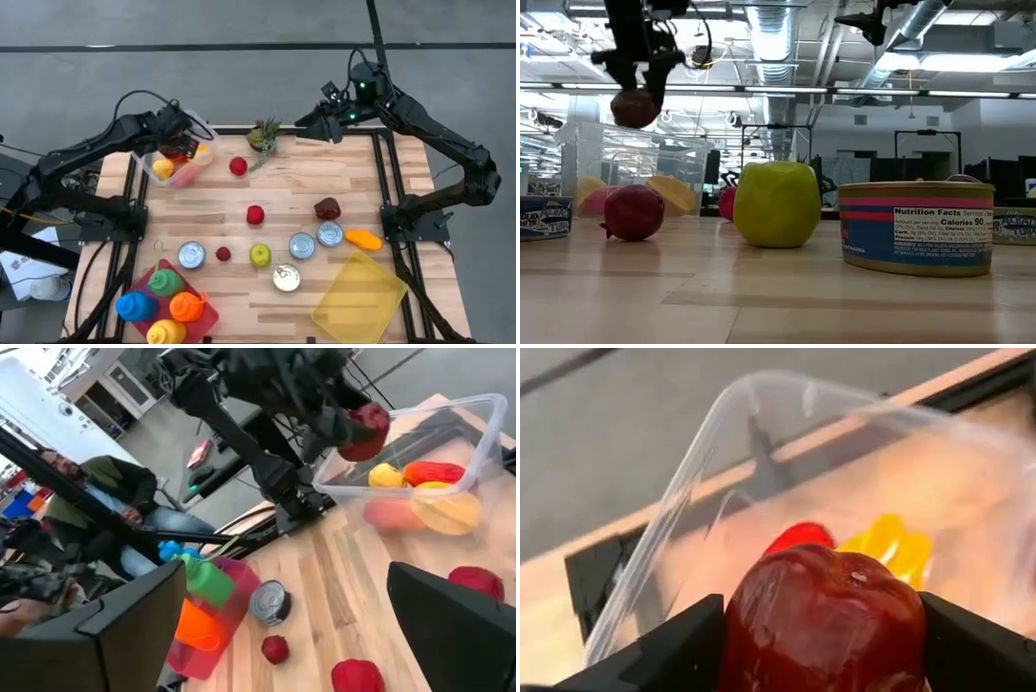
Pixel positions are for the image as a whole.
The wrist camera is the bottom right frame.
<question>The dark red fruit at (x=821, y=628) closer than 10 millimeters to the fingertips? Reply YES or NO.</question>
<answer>NO</answer>
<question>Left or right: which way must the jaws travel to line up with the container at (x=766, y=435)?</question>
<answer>Left</answer>
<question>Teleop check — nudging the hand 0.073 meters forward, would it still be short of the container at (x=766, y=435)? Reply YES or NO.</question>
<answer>YES</answer>
